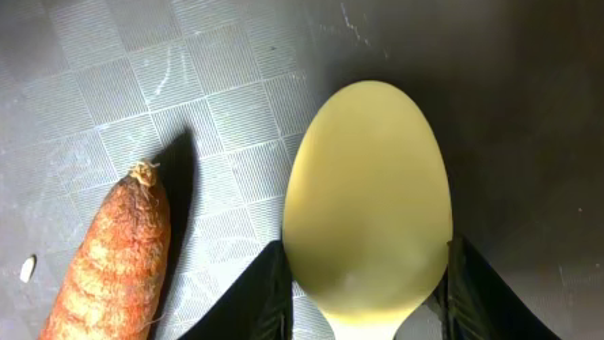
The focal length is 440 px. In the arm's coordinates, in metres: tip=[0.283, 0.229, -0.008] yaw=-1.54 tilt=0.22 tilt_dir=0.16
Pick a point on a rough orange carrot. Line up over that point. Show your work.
Rough orange carrot: pixel (110, 271)
Spot straight below the gripper: (356, 276)
Gap right in the picture ≈ -0.045 m
Gap up in the picture ≈ 0.009 m
Picture right, in the arm's axes = (cos(yaw), sin(yaw)) = (cos(-1.54), sin(-1.54)) = (0.031, -1.000)
Picture up, in the arm's axes = (-sin(yaw), cos(yaw)) = (1.000, 0.031)
Move = gap right * picture right + gap up * picture up = -0.045 * (0.031, -1.000) + 0.009 * (1.000, 0.031) = (0.008, 0.045) m
New position = tip + move = (0.283, 0.229) + (0.008, 0.045) = (0.291, 0.274) m
Distance to move = sqrt(0.008^2 + 0.045^2) = 0.046 m
Lined up before the move (within 0.02 m)? 0.046 >= 0.02, so no
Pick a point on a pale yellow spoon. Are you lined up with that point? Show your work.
Pale yellow spoon: pixel (367, 199)
Spot straight below the gripper: (356, 276)
Gap right in the picture ≈ 0.002 m
Gap up in the picture ≈ 0.021 m
Picture right, in the arm's axes = (cos(yaw), sin(yaw)) = (cos(-1.54), sin(-1.54)) = (0.031, -1.000)
Picture up, in the arm's axes = (-sin(yaw), cos(yaw)) = (1.000, 0.031)
Move = gap right * picture right + gap up * picture up = 0.002 * (0.031, -1.000) + 0.021 * (1.000, 0.031) = (0.021, -0.001) m
New position = tip + move = (0.283, 0.229) + (0.021, -0.001) = (0.304, 0.228) m
Distance to move = sqrt(0.021^2 + (-0.001)^2) = 0.021 m
Lined up (within 0.02 m)? 0.021 >= 0.02, so no
